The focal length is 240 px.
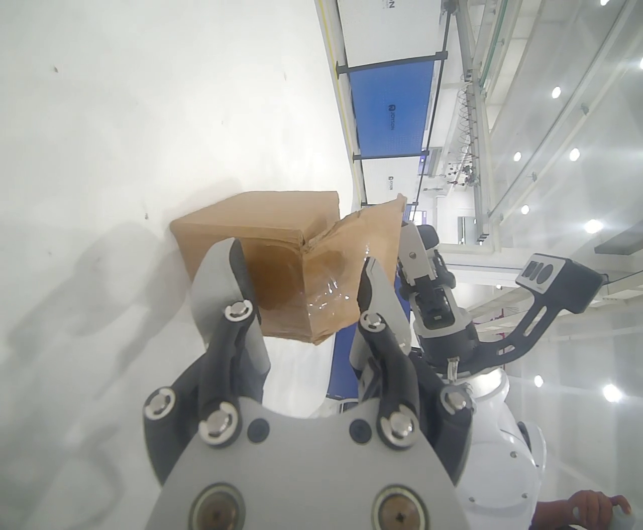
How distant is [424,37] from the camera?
2.301 meters

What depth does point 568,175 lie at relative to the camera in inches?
162.51

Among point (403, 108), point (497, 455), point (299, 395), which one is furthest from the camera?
point (403, 108)

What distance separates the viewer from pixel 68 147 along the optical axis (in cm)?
8.7

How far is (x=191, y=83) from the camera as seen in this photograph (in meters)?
0.142

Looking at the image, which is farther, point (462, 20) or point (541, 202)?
point (541, 202)

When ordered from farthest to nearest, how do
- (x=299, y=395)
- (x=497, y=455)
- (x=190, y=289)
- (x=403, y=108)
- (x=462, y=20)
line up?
1. (x=462, y=20)
2. (x=403, y=108)
3. (x=299, y=395)
4. (x=497, y=455)
5. (x=190, y=289)

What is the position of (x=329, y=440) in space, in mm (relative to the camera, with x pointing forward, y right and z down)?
(57, 4, 43)

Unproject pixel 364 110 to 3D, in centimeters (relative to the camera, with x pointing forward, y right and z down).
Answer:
(325.7, 71.9, -212.8)

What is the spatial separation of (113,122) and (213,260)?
7.9 centimetres

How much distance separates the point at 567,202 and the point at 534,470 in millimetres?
6411

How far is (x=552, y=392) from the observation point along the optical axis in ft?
14.793

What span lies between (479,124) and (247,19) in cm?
669.4

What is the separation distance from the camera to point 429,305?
21.2 centimetres

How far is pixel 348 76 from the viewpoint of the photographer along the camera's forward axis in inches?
113.20

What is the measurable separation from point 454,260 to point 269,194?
6.540m

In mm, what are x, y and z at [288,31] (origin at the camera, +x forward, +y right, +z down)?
(258, -27, -265)

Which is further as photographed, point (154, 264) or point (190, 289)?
point (190, 289)

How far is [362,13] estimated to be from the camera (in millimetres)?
2249

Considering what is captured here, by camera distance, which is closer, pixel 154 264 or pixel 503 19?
pixel 154 264

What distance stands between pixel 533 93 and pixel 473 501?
20.542ft

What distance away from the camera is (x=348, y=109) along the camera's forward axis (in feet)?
10.940

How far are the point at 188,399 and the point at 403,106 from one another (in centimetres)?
385.7
